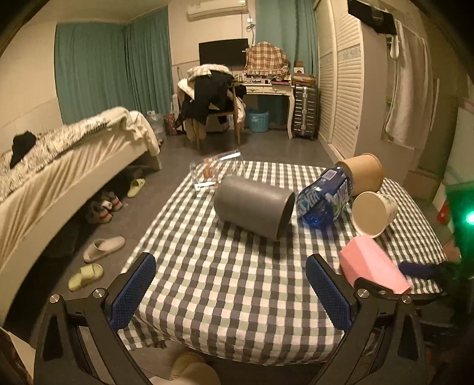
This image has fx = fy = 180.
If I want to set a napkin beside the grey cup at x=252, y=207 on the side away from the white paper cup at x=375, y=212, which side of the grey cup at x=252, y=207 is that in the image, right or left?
Left.
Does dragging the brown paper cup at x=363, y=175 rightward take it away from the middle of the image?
Yes.
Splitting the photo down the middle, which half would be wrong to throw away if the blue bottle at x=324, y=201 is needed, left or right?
Right.
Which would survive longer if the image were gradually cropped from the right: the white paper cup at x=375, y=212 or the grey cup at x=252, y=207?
The grey cup.
